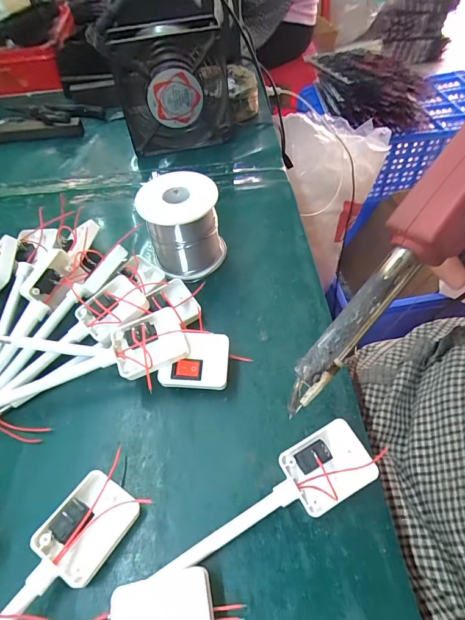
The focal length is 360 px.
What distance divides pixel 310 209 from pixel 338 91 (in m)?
0.52

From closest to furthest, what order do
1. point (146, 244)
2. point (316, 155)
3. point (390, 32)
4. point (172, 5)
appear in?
1. point (146, 244)
2. point (172, 5)
3. point (316, 155)
4. point (390, 32)

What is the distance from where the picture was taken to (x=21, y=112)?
508mm

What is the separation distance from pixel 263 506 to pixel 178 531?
52mm

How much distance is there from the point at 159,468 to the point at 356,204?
0.77 m

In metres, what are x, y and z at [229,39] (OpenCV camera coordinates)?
(-0.005, -0.441, 0.594)

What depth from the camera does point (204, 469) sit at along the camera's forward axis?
8.98 inches

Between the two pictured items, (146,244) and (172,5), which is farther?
(172,5)

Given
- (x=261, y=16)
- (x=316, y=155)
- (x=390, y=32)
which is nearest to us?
(x=316, y=155)

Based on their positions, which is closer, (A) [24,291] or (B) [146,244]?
(A) [24,291]

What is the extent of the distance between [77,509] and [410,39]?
2899 mm

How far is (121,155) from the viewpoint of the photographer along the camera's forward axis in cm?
44.5

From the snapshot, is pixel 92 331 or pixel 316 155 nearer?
pixel 92 331

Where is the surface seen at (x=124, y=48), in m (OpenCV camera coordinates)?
(-0.106, -0.257, 0.358)

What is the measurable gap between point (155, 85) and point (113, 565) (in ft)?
1.38

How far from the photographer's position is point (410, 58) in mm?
2235

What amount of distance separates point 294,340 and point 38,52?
0.57m

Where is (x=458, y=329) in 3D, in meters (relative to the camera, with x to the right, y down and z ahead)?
(0.215, 0.018, 0.346)

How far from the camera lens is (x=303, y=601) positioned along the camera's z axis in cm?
18.9

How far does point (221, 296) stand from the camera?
1.020 feet

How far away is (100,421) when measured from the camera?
0.828 ft

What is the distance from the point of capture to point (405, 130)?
1.04 meters

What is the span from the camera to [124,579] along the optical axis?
198 millimetres
